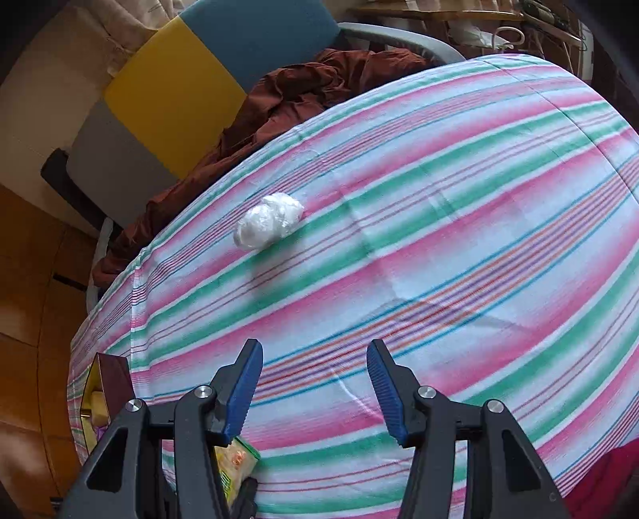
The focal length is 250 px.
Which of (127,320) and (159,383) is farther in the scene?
(127,320)

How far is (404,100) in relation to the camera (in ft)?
0.73

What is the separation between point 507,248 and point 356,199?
133 mm

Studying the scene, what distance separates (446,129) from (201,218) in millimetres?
314

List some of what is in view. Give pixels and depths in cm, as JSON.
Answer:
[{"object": "cracker packet", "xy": [236, 463], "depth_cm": 14.2}]

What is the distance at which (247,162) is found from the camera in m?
0.30

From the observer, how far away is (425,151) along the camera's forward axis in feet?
0.63

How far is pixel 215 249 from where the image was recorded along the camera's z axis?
0.863 feet

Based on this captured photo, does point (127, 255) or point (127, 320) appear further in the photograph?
point (127, 255)

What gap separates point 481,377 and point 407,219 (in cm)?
12.9

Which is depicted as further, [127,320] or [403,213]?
[127,320]

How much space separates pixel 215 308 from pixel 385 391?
19.4 centimetres

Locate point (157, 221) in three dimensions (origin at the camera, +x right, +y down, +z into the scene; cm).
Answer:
(-26.5, -9.7, 34.6)

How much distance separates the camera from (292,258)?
0.21 m

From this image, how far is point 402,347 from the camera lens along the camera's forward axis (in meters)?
0.15

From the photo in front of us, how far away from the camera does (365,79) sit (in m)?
0.35

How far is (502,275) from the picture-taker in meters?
0.14

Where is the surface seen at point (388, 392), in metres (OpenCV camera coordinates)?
(0.028, 0.043, 0.083)
